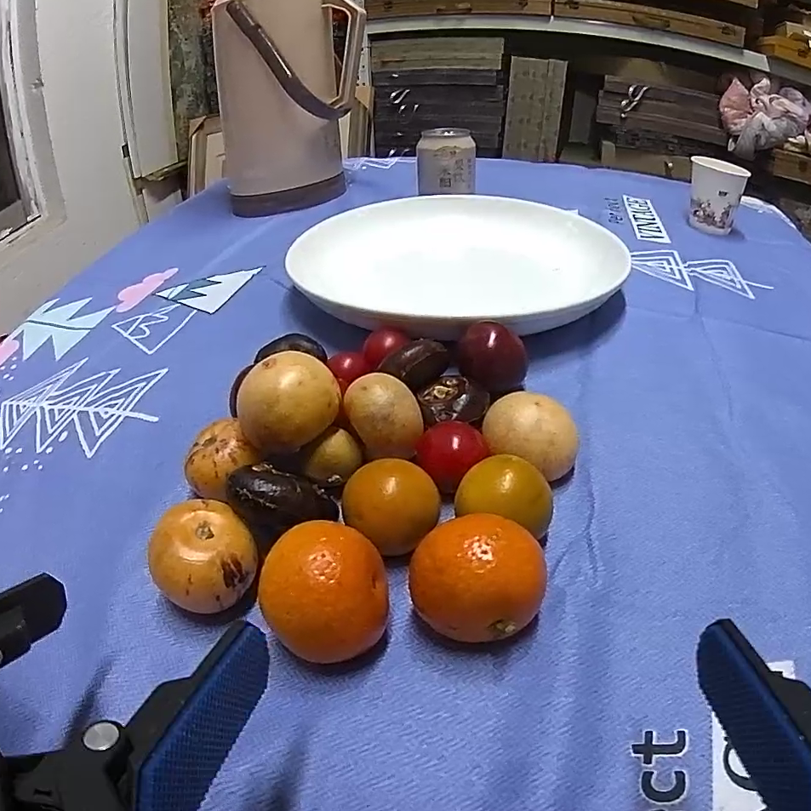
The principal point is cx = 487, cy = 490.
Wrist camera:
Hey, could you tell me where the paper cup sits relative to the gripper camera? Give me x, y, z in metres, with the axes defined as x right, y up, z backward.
0.267, 0.334, -0.474

